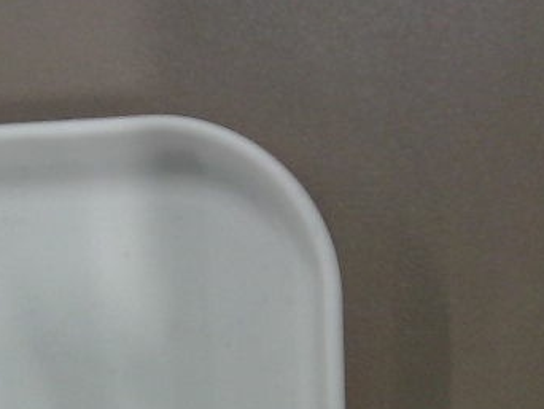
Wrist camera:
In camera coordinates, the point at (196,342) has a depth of 5.8 inches.
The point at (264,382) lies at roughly 5.7 inches from the camera.
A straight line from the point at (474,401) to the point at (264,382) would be 1.6 inches long.
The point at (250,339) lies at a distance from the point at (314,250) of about 0.9 inches.
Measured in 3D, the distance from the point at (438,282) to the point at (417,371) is 0.7 inches.
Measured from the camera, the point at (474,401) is 5.6 inches away.
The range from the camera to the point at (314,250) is 5.5 inches.
